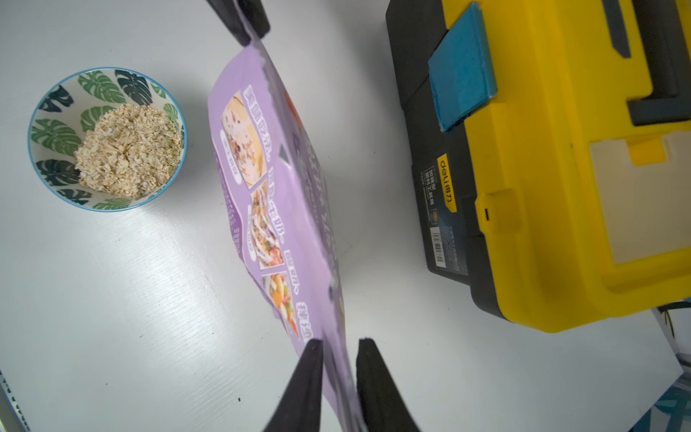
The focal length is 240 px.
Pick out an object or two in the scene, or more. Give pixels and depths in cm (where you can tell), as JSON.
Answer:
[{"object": "pouch", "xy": [276, 179]}, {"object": "breakfast bowl", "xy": [55, 111], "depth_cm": 21.5}, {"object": "yellow-and-black toolbox", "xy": [561, 149], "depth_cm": 13.9}]

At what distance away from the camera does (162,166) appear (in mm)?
243

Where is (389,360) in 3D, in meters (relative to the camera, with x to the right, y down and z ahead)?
(0.061, 0.166, 0.293)

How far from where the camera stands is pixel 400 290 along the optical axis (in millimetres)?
302

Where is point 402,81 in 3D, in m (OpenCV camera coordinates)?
(0.080, -0.155, 0.308)

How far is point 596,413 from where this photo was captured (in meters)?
0.334

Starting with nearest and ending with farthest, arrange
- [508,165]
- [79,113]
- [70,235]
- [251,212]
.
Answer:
[251,212]
[508,165]
[79,113]
[70,235]

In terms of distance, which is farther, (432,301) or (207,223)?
(432,301)

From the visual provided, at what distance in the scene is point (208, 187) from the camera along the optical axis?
0.275 meters

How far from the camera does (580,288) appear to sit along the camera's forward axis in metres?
0.138

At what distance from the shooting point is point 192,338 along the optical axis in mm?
259

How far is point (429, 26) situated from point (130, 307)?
1.274ft

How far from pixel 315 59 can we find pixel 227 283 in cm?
27.5

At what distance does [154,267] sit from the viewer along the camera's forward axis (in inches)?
10.19

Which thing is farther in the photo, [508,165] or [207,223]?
[207,223]

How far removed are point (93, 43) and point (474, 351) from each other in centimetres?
56.4

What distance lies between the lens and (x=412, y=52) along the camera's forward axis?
26.5 centimetres

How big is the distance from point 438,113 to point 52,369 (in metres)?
0.432
